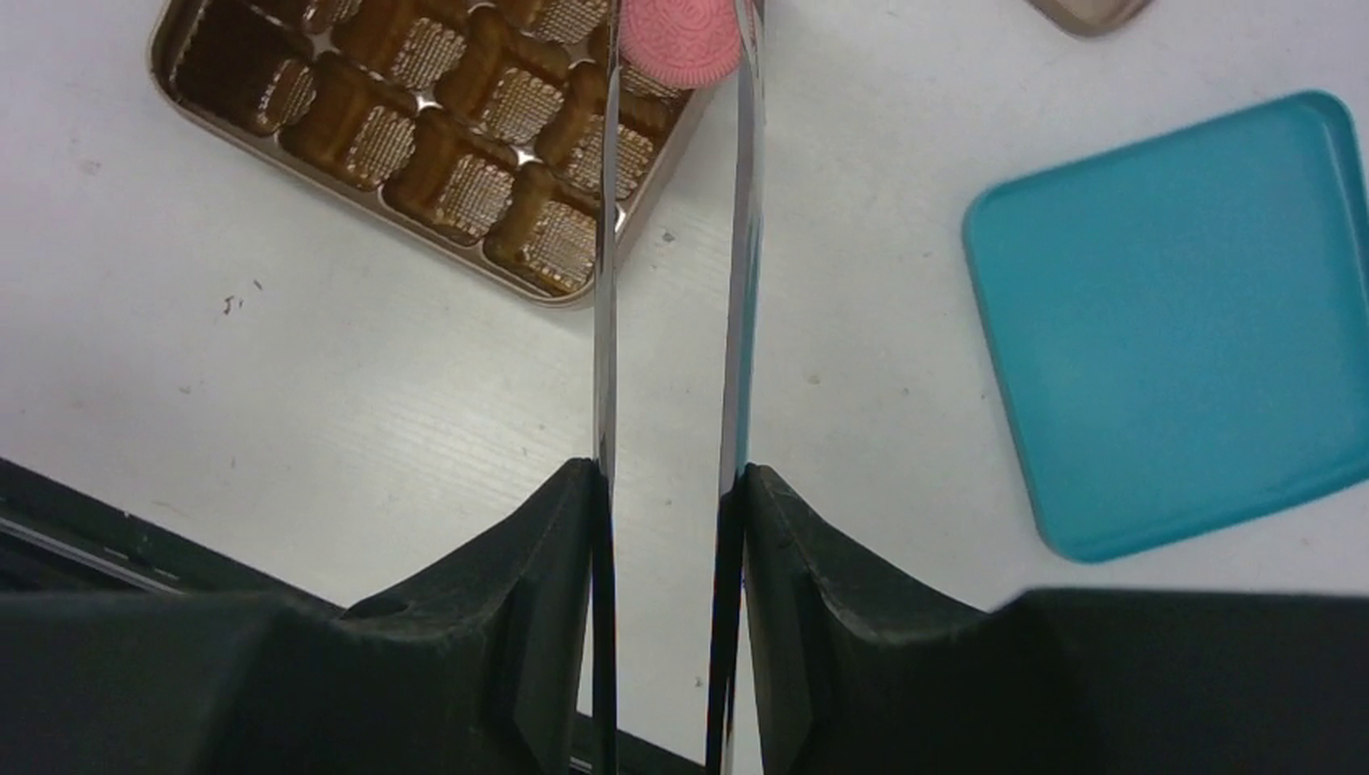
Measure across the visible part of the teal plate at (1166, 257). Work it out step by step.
Actual size ≈ 19.0 cm
Edges: (1143, 142), (1249, 518)
Apparent size = √((1249 − 1143)² + (518 − 142)²) = 391 px
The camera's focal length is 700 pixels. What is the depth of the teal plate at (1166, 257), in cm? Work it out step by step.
Depth = focal length × actual size ÷ apparent size = 700 × 19.0 ÷ 391 = 34.0 cm
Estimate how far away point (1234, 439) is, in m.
0.34
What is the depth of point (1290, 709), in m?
0.03
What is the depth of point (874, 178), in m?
0.32
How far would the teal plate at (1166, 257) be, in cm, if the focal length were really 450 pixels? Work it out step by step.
Depth = focal length × actual size ÷ apparent size = 450 × 19.0 ÷ 391 = 21.9 cm
